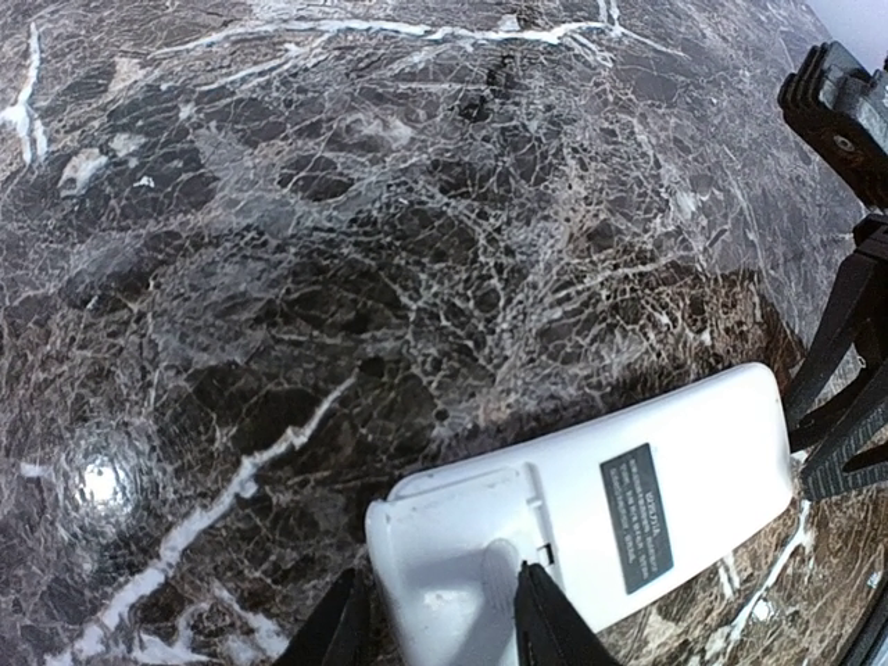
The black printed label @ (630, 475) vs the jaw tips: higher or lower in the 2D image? Higher
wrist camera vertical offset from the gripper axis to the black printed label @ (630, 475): Up 1.1 centimetres
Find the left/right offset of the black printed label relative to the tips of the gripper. Right 4.7 centimetres
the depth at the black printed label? 10.9 centimetres
